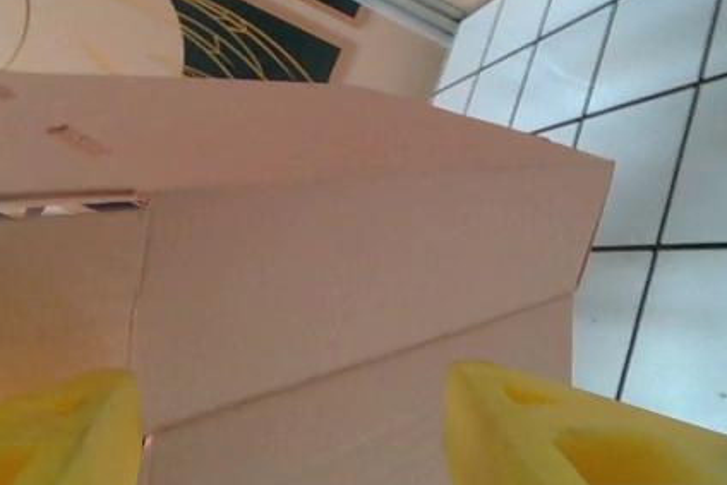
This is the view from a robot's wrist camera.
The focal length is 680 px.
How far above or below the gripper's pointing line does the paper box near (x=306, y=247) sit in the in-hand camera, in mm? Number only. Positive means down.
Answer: -4
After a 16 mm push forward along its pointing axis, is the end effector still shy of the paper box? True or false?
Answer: True
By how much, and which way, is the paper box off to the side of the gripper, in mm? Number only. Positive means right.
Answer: 3
